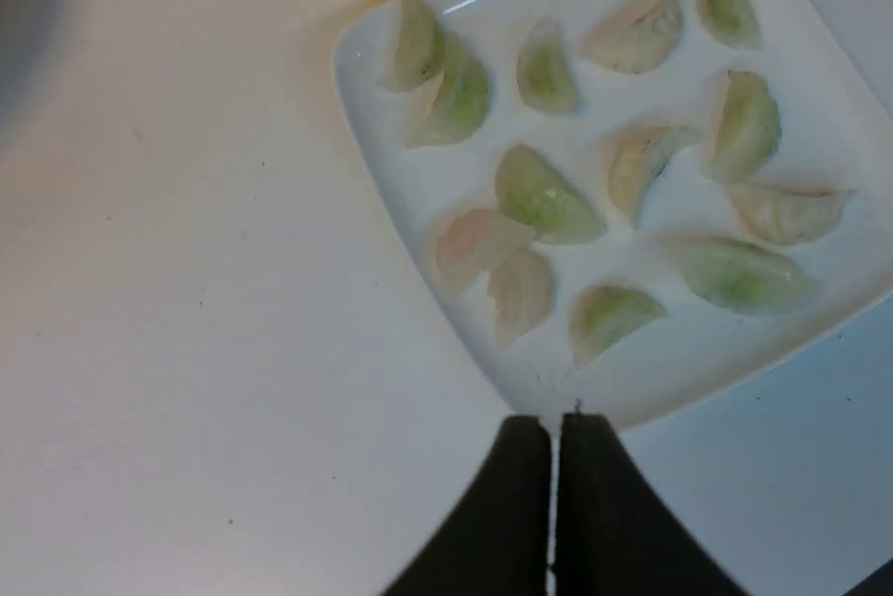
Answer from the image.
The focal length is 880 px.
Which thirds line could the whitish dumpling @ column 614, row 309 reach without crossing the centre of the frame: left or right?
right
Pushing the whitish dumpling leftward: does that bring it nearer the image centre?
yes
